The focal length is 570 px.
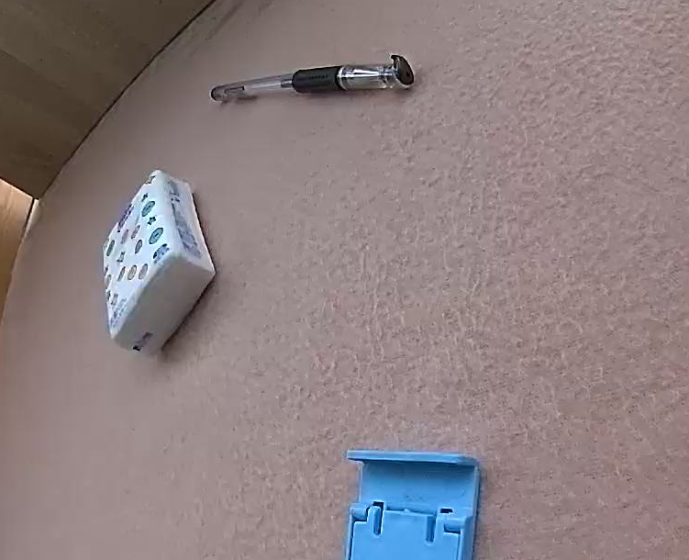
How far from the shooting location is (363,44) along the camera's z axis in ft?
0.74

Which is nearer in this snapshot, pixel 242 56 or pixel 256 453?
pixel 256 453

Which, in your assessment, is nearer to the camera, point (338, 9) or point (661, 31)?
point (661, 31)

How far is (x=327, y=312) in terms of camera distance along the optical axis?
0.590 feet

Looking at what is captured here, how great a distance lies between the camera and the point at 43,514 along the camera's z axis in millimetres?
314

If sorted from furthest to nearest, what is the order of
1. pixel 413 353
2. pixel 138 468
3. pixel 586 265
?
pixel 138 468
pixel 413 353
pixel 586 265

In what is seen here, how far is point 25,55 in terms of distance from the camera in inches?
17.43

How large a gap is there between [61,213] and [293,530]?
1.448ft

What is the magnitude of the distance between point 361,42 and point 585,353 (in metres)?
0.17

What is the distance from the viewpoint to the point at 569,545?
0.337ft

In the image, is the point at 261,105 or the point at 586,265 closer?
the point at 586,265

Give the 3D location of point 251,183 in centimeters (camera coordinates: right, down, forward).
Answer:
(-4.0, -4.3, 24.3)

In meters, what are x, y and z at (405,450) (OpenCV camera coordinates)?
(0.016, 0.044, 0.140)

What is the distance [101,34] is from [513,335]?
46.1 cm

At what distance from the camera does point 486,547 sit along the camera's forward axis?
4.53 inches

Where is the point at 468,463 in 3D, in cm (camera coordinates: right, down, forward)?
(2.8, 4.2, 12.3)

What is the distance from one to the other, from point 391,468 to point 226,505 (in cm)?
7.7

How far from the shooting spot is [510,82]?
0.16 metres

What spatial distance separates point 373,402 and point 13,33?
497mm

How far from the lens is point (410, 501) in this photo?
0.13 metres

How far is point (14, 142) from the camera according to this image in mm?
531

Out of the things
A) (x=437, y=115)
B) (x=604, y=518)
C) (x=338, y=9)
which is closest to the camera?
(x=604, y=518)

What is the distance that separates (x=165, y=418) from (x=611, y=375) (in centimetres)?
18.2
